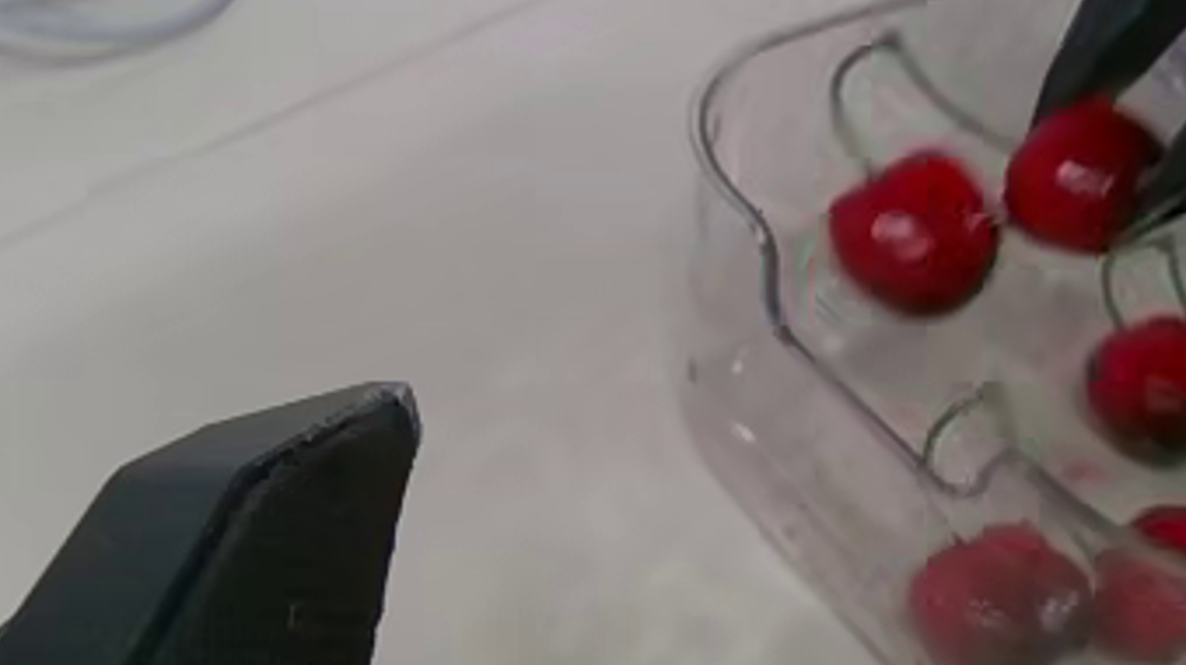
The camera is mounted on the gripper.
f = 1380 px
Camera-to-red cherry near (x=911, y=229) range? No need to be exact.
I'd estimate 0.31 m.

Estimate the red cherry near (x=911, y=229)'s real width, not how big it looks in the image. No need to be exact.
Around 0.04 m, I'd say.

